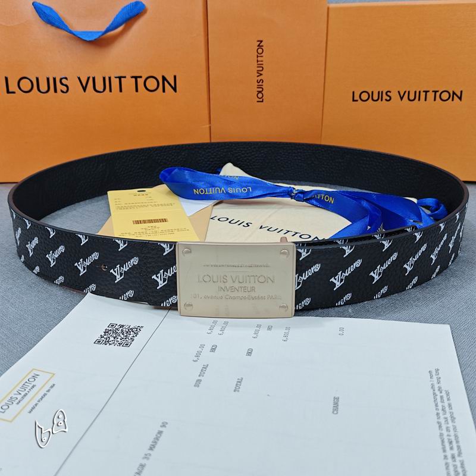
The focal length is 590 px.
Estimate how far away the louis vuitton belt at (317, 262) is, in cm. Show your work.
Edge pixels: (8, 213), (464, 224)
Actual size ≈ 36.0 cm
Size in the image = √((464 - 8)² + (224 - 213)²) = 456 px
Distance = focal length × actual size / size in the image = 590 × 36.0 / 456 = 46.6 cm
